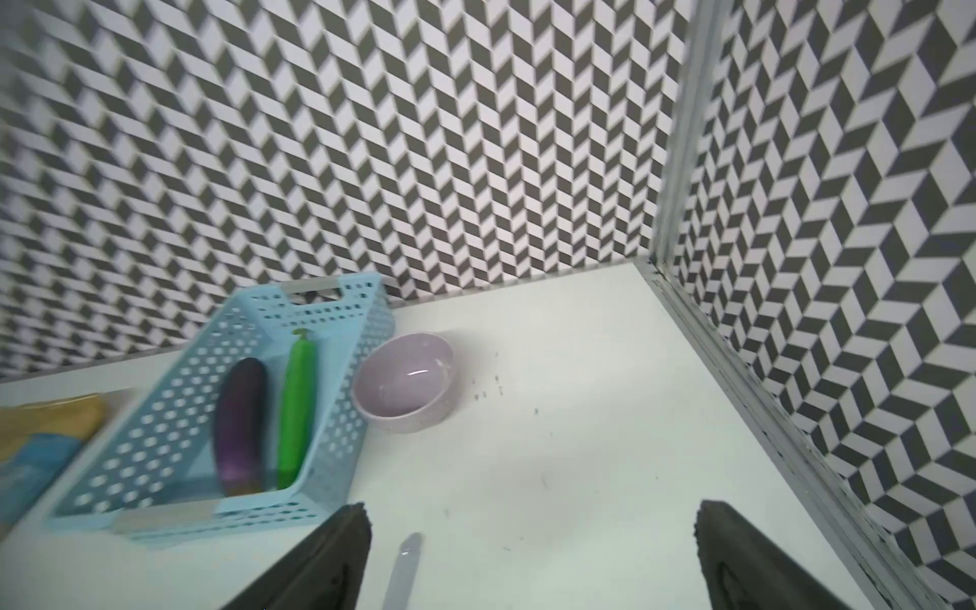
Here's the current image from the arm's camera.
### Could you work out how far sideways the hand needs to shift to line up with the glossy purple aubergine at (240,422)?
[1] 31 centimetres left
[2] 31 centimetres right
1

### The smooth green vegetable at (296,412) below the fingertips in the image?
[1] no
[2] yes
1

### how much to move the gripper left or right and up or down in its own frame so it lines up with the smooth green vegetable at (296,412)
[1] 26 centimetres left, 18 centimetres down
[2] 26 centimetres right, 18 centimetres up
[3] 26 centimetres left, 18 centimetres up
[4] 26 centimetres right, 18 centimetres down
1

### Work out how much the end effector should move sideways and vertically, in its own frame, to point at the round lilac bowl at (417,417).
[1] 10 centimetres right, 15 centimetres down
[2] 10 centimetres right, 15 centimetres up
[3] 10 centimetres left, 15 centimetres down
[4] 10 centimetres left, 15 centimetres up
3

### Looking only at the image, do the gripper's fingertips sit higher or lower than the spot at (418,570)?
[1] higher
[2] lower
1

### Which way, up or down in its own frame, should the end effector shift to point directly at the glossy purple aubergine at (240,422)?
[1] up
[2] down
2

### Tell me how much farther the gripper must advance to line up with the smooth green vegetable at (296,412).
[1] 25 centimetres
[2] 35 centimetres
1

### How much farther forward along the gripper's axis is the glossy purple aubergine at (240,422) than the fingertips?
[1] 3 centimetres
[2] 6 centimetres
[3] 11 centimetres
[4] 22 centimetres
4

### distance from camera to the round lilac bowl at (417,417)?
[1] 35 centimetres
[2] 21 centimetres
1

